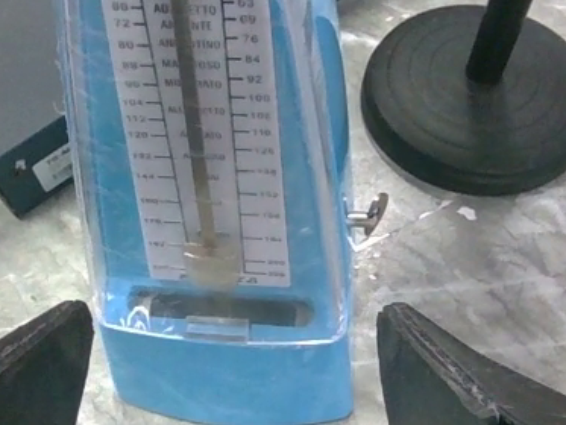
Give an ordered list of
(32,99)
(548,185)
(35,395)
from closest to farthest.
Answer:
(35,395)
(32,99)
(548,185)

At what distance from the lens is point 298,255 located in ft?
0.592

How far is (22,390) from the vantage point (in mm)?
106

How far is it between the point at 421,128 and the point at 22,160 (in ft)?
0.578

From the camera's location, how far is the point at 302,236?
0.573 ft

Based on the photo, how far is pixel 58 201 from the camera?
0.303 metres

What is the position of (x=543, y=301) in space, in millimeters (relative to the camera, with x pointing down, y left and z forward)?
(37, -108, 276)

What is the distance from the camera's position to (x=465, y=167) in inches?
11.62

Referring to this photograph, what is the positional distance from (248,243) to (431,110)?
0.520 feet

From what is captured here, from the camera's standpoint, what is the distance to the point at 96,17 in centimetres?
13.0

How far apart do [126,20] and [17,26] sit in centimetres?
20.3

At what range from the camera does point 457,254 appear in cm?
28.8

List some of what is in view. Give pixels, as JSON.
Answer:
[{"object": "metronome", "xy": [211, 175]}]

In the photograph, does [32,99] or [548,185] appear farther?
[548,185]

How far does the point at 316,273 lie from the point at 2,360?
0.099 meters

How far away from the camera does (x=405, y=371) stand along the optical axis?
12.0cm

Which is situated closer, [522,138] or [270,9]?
[270,9]

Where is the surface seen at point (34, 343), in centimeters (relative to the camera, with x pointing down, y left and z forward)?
(2.3, 4.4, 11.3)
